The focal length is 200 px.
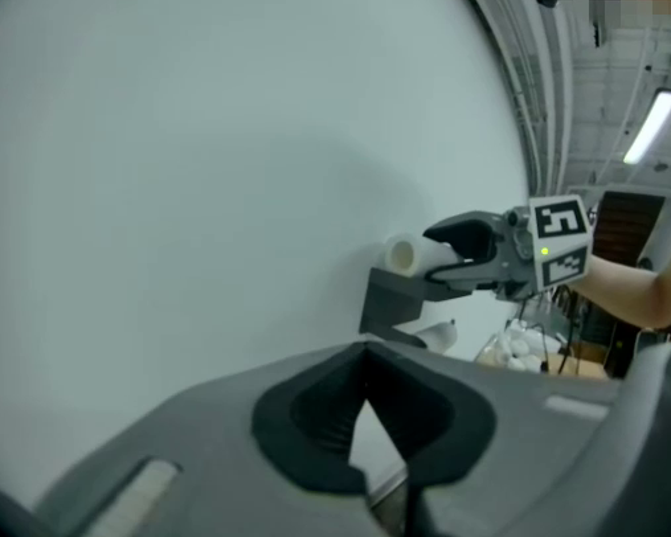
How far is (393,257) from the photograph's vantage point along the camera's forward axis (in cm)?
24.4

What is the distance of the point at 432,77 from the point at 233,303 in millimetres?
502

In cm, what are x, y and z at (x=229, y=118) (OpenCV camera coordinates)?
(-9.0, -12.0, 12.8)

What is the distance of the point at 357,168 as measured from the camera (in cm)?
21.3

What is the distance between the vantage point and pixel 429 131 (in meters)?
0.283

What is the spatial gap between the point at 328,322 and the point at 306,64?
0.289 meters

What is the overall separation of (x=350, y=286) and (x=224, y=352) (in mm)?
152

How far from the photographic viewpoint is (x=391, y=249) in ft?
0.804

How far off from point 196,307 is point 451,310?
0.544 metres

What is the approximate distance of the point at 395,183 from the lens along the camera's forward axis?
256 mm

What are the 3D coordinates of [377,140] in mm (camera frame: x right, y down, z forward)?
(53, -164, 221)

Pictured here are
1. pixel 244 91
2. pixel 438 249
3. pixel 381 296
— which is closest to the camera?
pixel 244 91

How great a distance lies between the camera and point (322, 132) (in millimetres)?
178

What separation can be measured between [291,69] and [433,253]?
25.6 cm

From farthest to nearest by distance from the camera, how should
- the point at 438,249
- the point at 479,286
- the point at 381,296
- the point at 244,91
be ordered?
the point at 381,296 > the point at 438,249 > the point at 479,286 > the point at 244,91

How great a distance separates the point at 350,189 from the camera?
0.214 meters

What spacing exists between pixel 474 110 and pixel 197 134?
2.330 ft

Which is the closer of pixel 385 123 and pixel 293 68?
pixel 293 68

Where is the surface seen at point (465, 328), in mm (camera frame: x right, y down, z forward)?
(445, 222, 608)

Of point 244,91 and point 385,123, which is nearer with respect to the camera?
point 244,91

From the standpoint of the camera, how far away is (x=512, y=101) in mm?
934

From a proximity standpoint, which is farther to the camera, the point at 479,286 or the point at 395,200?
the point at 395,200

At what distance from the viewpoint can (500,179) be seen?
2.198 ft
